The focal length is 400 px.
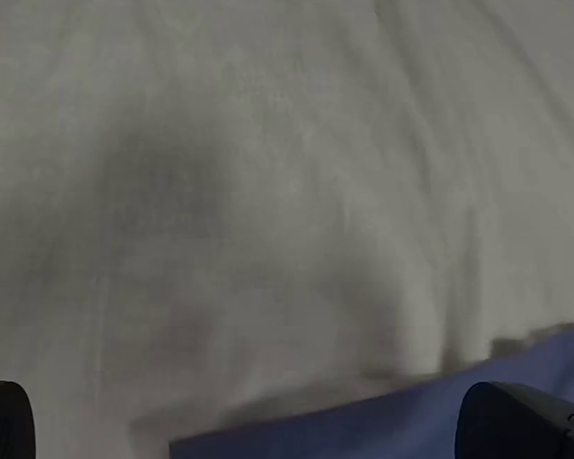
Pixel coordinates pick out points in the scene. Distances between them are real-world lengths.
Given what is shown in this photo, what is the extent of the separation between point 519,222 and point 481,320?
69 mm

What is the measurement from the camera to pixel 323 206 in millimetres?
164

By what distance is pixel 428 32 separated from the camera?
0.829 feet

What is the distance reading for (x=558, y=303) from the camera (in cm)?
19.1

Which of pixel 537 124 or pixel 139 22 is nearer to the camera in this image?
pixel 139 22

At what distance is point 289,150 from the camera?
170 mm

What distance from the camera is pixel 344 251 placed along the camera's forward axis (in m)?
0.158

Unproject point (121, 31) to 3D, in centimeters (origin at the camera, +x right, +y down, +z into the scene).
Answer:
(-8.1, -9.9, 17.0)

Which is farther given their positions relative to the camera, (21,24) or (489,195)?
(489,195)

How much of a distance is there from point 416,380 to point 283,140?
11.4cm

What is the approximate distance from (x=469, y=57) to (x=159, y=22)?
0.216 meters

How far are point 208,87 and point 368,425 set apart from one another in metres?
0.155

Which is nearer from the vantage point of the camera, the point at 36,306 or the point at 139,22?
the point at 36,306

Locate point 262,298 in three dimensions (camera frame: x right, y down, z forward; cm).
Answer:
(-0.9, 2.5, 14.1)

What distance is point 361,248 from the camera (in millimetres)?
161

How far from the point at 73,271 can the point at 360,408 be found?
0.362 ft

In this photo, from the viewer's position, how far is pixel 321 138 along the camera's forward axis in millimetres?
178

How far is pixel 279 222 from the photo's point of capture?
0.507 feet

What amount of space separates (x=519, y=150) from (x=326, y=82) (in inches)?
5.41

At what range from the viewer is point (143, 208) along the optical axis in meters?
0.140

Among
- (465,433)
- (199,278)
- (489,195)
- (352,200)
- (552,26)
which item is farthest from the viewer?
(552,26)

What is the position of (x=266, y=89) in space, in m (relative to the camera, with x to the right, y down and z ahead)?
(-0.009, -0.066, 0.180)

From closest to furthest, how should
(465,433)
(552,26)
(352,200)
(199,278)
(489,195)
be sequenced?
1. (465,433)
2. (199,278)
3. (352,200)
4. (489,195)
5. (552,26)
